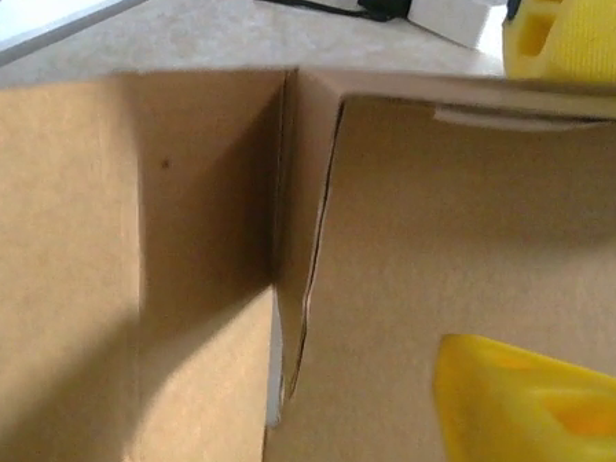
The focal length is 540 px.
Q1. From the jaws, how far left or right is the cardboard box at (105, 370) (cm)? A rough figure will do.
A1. My estimate is 2 centimetres left.

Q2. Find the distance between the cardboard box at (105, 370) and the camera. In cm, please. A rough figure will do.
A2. About 7 centimetres.

